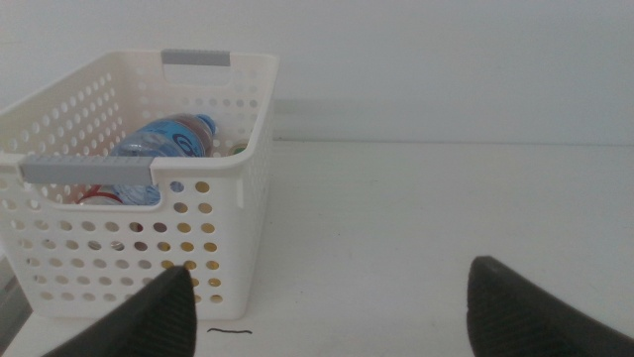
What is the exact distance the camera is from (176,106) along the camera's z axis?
50.2cm

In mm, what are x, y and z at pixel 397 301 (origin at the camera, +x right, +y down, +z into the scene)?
(65, 100, 363)

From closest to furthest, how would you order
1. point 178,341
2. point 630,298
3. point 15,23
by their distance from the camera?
point 178,341 → point 630,298 → point 15,23

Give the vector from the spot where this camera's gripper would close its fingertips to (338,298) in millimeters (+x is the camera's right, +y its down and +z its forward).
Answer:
(14, 67, 245)

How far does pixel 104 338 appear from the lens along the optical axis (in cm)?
8.2

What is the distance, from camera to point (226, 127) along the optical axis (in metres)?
0.516

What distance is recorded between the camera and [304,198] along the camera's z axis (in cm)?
50.7

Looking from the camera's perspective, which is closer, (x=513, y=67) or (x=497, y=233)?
(x=497, y=233)

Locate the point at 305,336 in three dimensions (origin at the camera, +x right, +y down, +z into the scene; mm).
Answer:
(-8, 116, 329)

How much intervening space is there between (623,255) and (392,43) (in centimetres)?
35.2

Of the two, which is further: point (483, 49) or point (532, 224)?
point (483, 49)

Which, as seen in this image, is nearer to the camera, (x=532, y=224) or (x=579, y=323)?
(x=579, y=323)

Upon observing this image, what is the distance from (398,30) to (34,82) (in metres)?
0.491

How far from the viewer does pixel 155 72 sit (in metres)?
0.484

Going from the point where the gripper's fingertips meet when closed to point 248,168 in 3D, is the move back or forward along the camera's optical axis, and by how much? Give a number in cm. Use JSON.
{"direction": "forward", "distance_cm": 15.5}

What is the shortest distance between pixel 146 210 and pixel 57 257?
7.6 centimetres

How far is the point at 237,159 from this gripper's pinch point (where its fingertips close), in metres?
0.154

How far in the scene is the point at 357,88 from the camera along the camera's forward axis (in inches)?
24.26

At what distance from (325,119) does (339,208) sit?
191mm

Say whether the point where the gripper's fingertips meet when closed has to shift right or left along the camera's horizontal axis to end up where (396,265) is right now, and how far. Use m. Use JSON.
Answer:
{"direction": "right", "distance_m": 0.068}

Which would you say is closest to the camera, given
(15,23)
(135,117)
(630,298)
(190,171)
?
(190,171)

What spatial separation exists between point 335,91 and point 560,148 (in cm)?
32.7

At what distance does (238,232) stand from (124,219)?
0.069m

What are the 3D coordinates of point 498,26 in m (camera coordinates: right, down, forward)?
(0.232, -0.194, 0.574)

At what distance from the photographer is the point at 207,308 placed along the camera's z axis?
0.326 m

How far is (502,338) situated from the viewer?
0.327 feet

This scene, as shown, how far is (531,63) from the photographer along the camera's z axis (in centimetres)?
59.9
